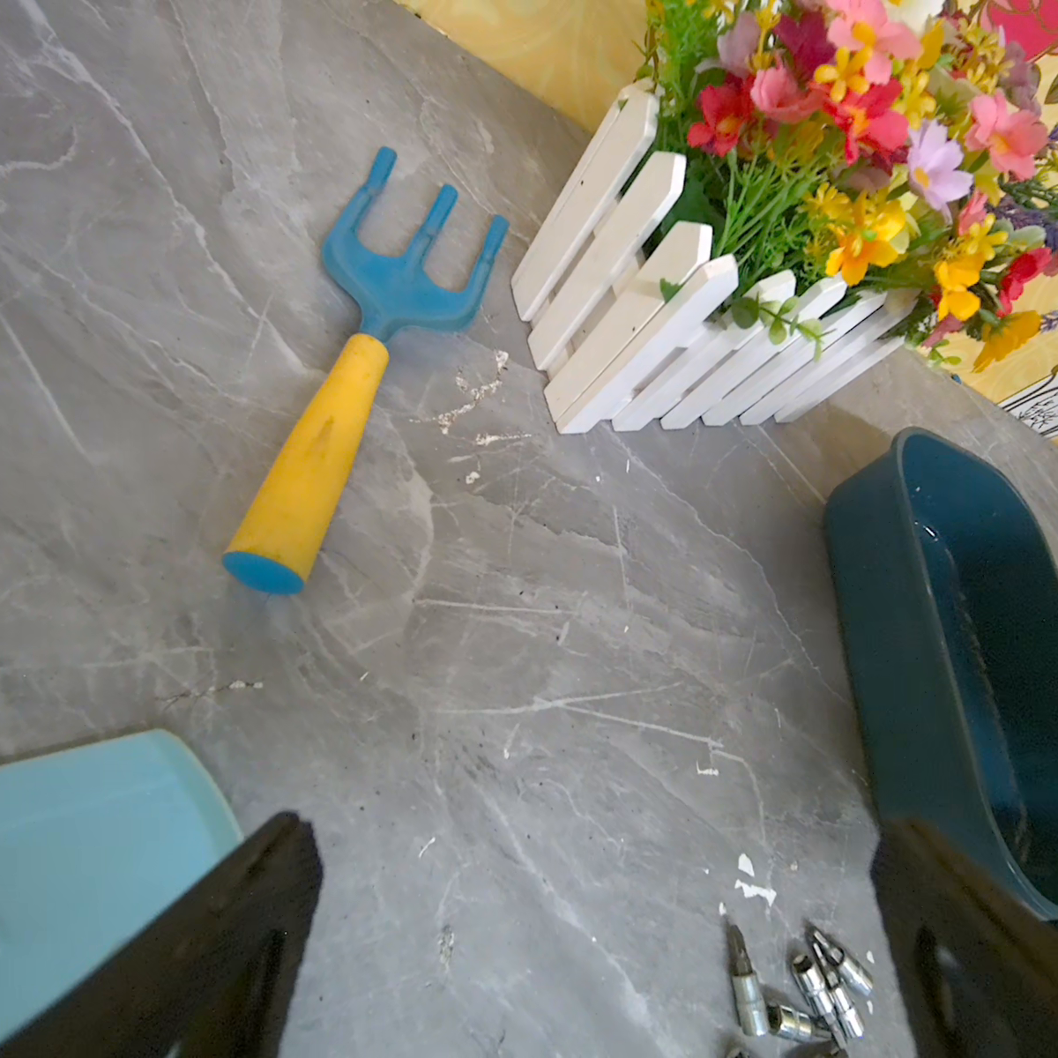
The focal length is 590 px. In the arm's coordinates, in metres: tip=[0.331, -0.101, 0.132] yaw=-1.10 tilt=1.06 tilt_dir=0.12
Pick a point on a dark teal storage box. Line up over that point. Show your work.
Dark teal storage box: pixel (938, 751)
Going straight down, the gripper lands at: (384, 851)
Offset right in the picture ≈ 0.241 m
Offset up in the picture ≈ 0.038 m
Picture right, in the arm's axes = (cos(yaw), sin(yaw)) = (cos(-1.10), sin(-1.10)) = (0.454, -0.891)
Picture up, in the arm's axes = (-sin(yaw), cos(yaw)) = (0.891, 0.454)
Move = offset right × picture right + offset up × picture up = 0.241 × (0.454, -0.891) + 0.038 × (0.891, 0.454) = (0.143, -0.197) m
Goal = tip + move = (0.331, -0.101) + (0.143, -0.197) = (0.474, -0.298) m
Distance to move = √(0.143² + (-0.197)²) = 0.243 m
Lined up already (within 0.02 m)? 0.243 ≥ 0.02, so no
